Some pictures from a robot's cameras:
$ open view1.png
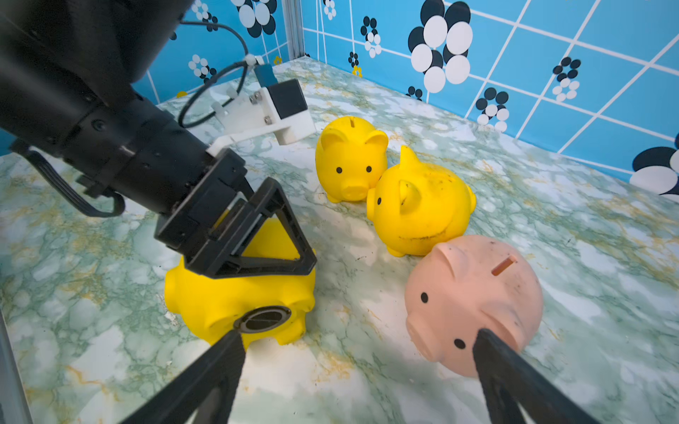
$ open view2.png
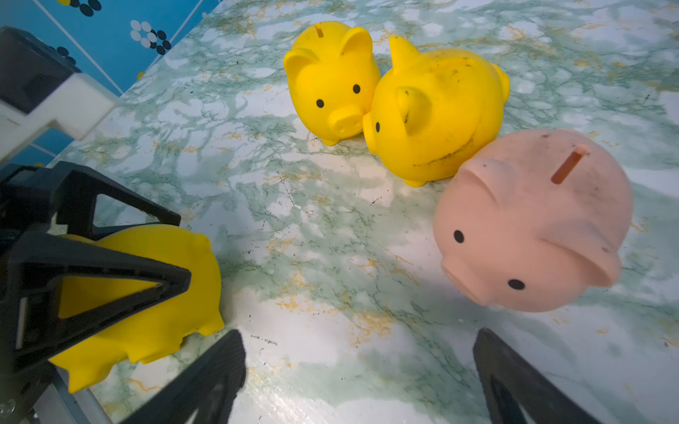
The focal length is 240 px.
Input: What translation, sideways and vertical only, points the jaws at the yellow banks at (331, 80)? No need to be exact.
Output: left by 22 millimetres; up by 88 millimetres
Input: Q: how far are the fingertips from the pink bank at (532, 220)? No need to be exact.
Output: 104 millimetres
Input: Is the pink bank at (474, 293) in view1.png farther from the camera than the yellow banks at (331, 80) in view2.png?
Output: nope
